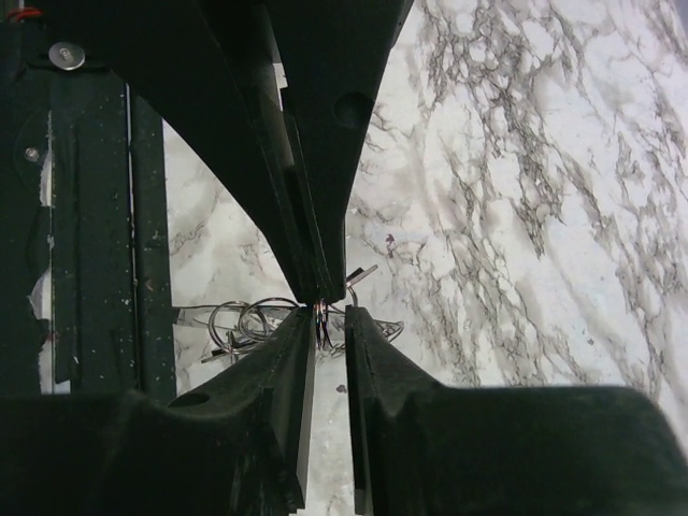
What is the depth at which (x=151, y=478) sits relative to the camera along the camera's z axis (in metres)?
0.040

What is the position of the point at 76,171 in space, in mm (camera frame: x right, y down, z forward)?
(-242, -80, 373)

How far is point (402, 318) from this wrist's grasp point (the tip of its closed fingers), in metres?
0.267

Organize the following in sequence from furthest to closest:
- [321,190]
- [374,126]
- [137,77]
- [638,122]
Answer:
[638,122]
[374,126]
[321,190]
[137,77]

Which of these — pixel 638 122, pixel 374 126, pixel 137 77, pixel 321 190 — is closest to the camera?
pixel 137 77

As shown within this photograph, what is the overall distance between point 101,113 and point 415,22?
357 mm

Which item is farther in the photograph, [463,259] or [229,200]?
[463,259]

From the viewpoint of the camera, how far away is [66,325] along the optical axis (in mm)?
343

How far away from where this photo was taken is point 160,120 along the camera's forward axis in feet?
1.320

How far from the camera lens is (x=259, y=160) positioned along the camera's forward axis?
0.301ft

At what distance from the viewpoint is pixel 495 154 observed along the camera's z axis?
0.475 metres

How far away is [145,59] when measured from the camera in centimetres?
6.5

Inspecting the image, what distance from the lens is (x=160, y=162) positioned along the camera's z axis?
393 mm

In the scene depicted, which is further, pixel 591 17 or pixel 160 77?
pixel 591 17

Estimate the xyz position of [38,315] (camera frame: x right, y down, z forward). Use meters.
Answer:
(-0.251, 0.044, 0.338)

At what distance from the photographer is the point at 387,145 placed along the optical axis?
447 millimetres

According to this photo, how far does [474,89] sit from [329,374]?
0.361m

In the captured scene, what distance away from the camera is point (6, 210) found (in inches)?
13.80

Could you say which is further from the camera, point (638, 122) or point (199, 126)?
point (638, 122)

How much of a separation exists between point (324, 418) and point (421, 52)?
0.412m

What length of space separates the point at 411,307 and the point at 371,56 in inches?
13.98

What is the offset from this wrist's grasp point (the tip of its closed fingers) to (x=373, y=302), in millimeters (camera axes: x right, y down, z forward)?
(31, 20, 255)

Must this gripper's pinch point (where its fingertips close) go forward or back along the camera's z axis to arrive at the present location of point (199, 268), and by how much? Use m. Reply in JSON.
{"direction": "forward", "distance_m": 0.228}

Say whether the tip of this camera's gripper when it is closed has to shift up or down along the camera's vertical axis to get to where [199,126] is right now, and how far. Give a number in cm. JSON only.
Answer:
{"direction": "up", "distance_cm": 4.6}

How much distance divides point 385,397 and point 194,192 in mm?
363

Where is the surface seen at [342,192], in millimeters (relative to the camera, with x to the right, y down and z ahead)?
(-1, -17, 103)
